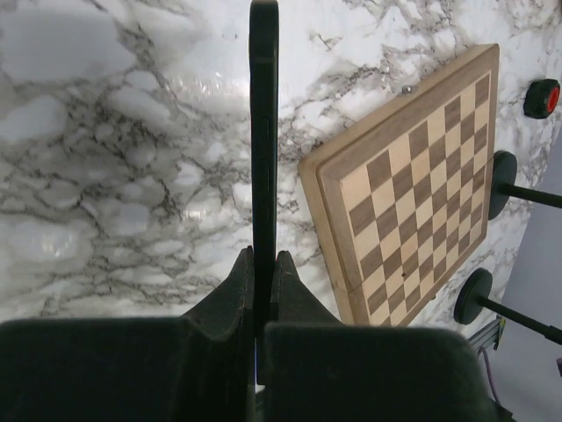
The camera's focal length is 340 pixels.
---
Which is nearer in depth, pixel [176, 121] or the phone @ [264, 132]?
the phone @ [264, 132]

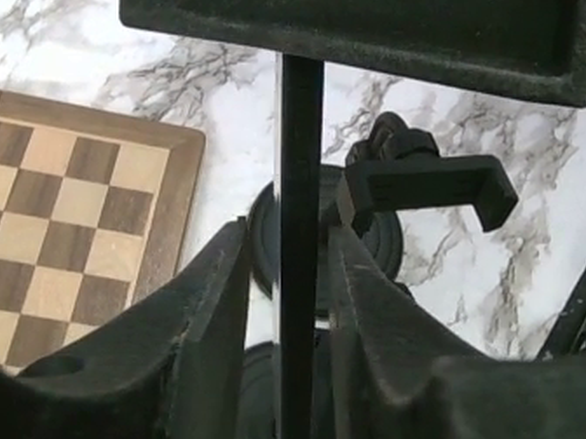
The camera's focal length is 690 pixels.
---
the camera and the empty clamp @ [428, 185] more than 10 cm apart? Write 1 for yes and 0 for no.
1

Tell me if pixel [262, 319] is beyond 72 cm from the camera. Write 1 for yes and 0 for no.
0

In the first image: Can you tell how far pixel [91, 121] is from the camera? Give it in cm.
18.1 cm

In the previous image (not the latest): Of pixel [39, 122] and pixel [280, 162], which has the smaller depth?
pixel [39, 122]

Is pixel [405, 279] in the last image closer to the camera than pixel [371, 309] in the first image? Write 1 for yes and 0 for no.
0

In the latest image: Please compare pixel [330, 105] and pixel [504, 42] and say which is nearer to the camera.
pixel [504, 42]

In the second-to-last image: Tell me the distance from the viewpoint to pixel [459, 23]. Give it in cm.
36.0 cm

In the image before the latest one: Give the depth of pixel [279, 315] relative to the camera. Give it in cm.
8.1 cm

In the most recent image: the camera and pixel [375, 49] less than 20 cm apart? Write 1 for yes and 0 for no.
1

